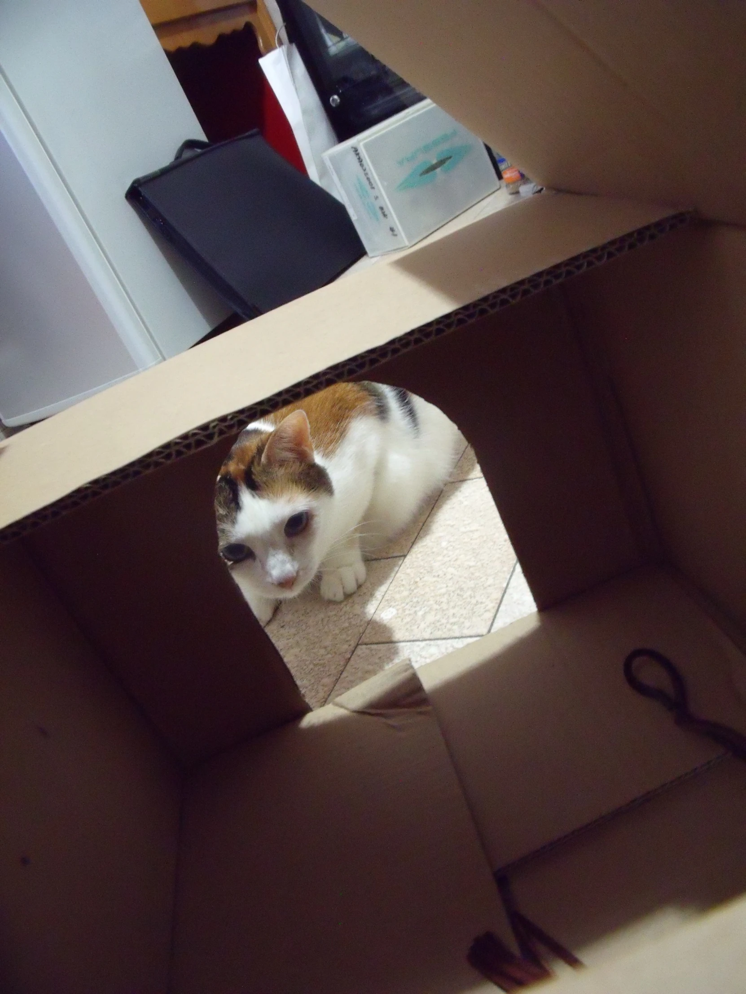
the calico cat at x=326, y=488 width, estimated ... 17.0 cm
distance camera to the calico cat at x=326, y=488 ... 99.1 cm
